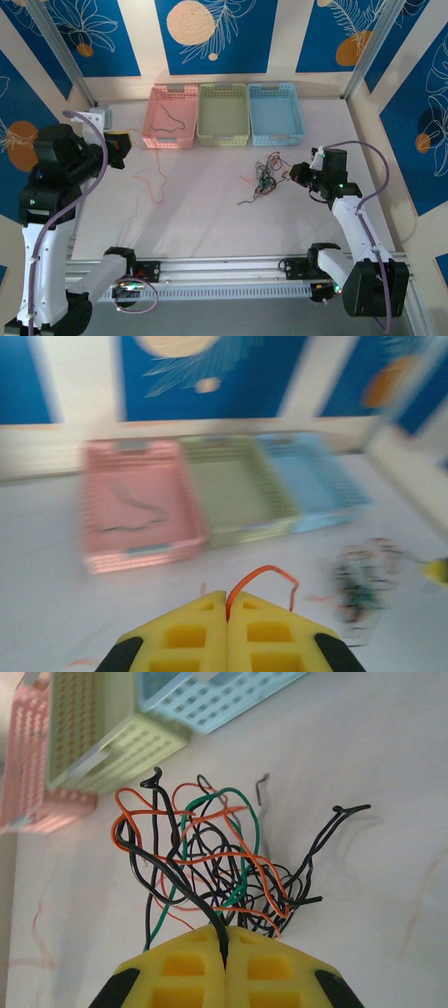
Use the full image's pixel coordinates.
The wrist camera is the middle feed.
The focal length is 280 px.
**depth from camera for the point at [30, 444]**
574 mm.

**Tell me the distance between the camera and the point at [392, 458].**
906 mm.

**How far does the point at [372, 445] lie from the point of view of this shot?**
965 mm.

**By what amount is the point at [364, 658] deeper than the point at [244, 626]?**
426 mm.

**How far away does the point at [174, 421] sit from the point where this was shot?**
656 mm.

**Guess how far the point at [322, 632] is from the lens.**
65 mm.

